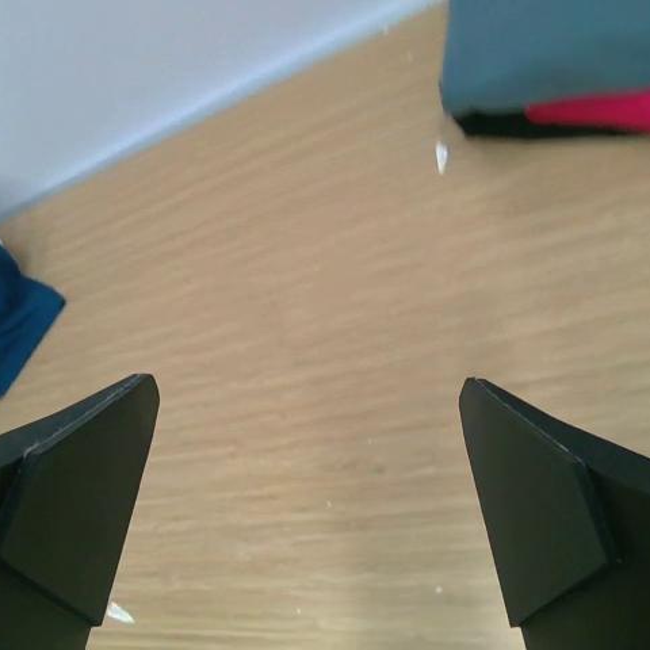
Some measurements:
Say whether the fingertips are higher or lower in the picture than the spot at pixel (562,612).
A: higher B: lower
A
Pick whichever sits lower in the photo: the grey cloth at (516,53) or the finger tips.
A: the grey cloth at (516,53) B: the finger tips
B
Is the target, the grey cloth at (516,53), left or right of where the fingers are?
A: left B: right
B
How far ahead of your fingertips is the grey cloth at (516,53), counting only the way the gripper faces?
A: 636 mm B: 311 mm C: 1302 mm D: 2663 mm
B
